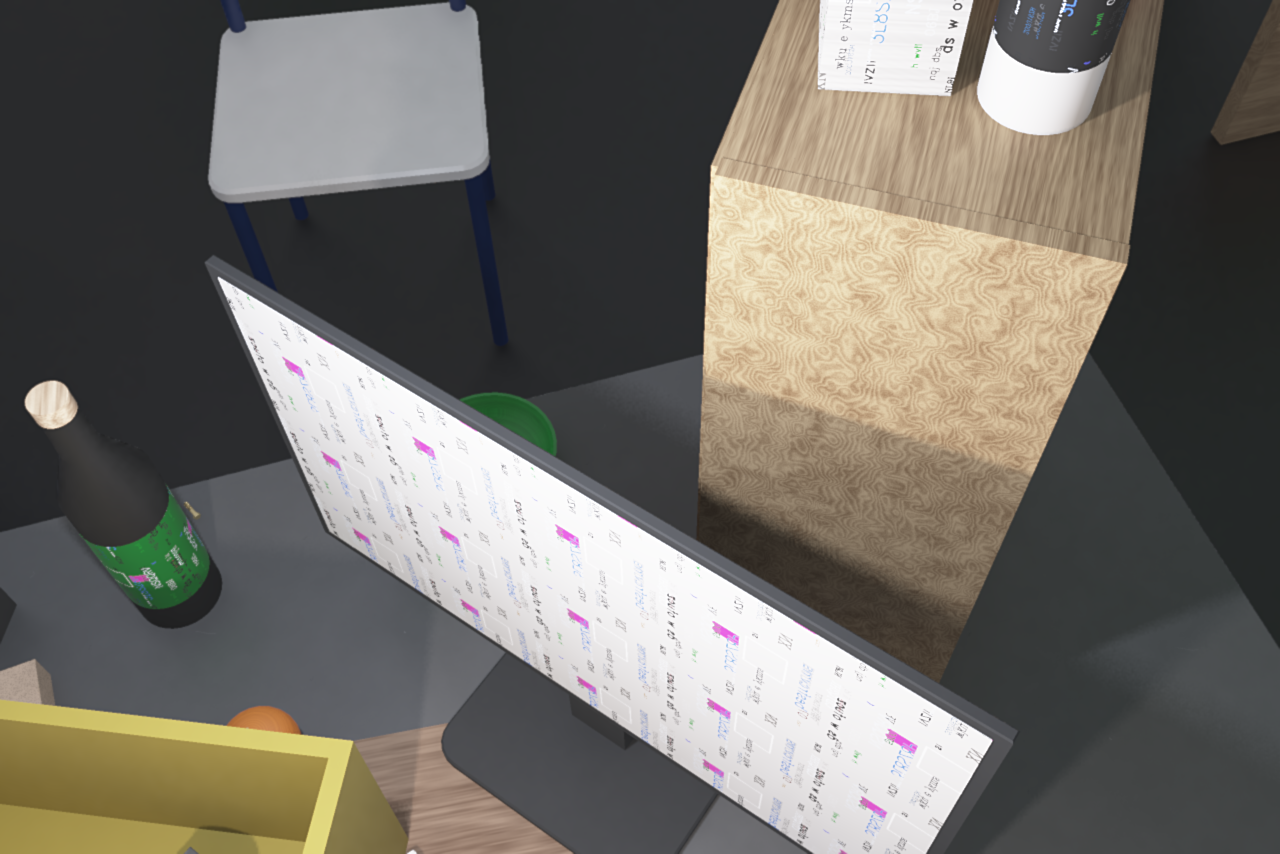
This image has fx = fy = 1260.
The monitor at pixel (610, 627) — depth? Reply in plain English.

Estimated at 83.0 cm.

Any idea how far point (206, 563) is from the monitor at pixel (610, 627)? Reply in plain English.

Straight line: 46.0 cm.

what is distance of point (493, 775) to the camera
Reply in plain English.

103.7 cm.

Point (428, 445) — depth? Reply in plain English.

The camera is 79.2 cm from point (428, 445).

What's the difference between how far point (162, 379) is and how far the bottle at pixel (127, 515) is from the camera? Reply in plain English.

That's about 134.6 cm.

Is point (181, 222) further away from the camera than point (206, 563)? True or false?

true

Depth reading at point (241, 121)? Reply in plain English.

It's 204.3 cm away.

Does point (593, 735) fall at a range of less than 230 cm from the camera? True or false?

true

